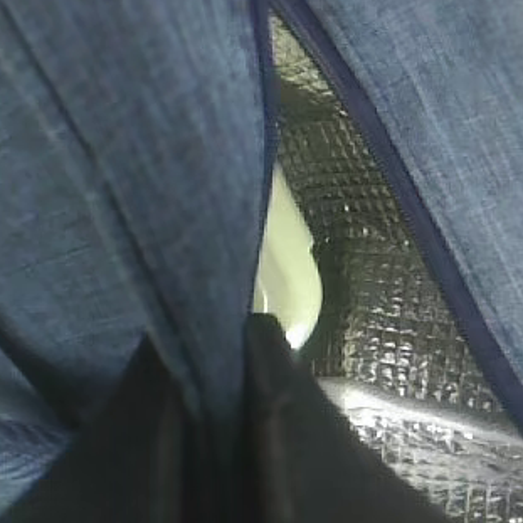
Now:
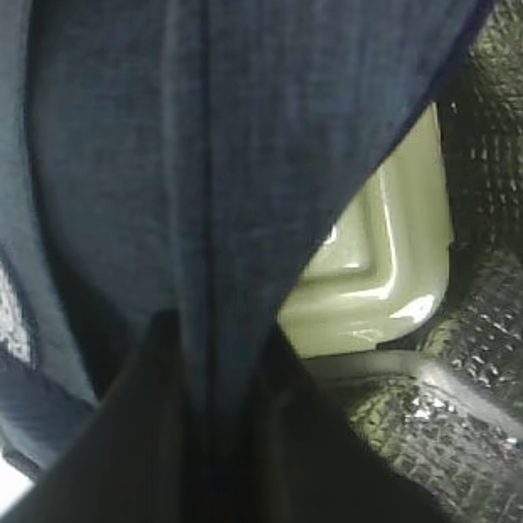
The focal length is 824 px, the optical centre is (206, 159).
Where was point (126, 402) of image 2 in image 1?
on the gripper
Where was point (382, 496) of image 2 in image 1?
on the gripper
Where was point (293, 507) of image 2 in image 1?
on the gripper
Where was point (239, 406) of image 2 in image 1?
on the gripper
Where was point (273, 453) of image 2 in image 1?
on the gripper
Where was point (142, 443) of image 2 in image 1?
on the gripper
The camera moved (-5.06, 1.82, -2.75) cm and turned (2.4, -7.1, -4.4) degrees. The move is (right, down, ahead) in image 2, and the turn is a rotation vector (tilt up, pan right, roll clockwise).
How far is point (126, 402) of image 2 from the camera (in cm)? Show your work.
In image 1: it moves with the camera, so can't triangulate
Depth by eye: about 8.9 cm
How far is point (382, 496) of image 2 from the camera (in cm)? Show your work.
In image 1: it moves with the camera, so can't triangulate
Depth by eye: about 7.5 cm
